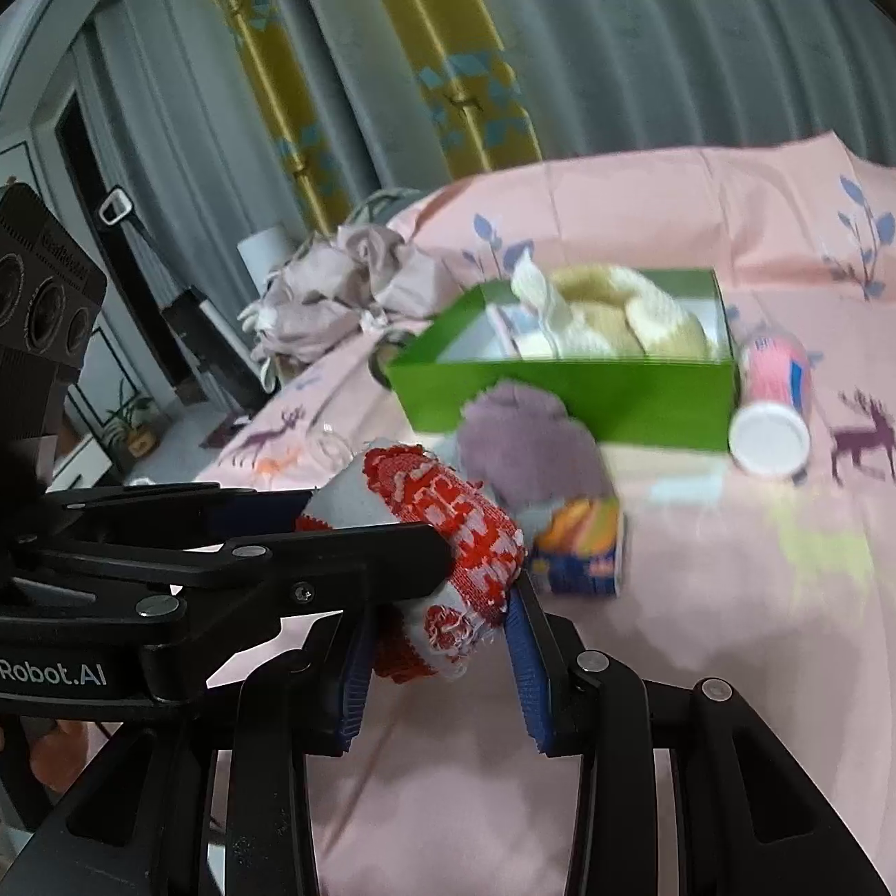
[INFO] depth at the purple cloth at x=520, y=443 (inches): 9.8
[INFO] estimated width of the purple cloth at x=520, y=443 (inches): 3.4
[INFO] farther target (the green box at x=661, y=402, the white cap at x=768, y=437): green box
